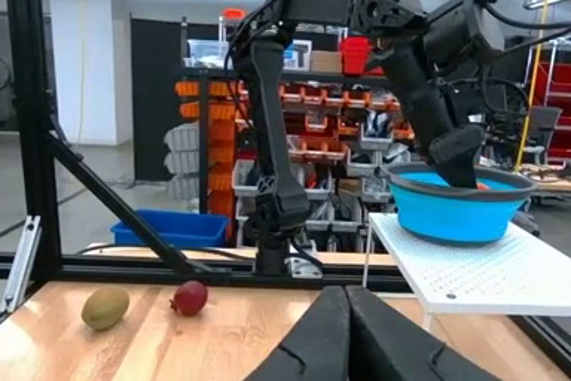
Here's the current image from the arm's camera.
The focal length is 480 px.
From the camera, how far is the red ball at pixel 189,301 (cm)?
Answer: about 66.9 cm
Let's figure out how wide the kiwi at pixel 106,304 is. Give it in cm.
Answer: about 6.2 cm
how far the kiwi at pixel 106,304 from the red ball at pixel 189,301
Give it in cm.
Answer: about 10.9 cm
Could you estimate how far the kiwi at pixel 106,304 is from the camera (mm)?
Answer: about 628 mm
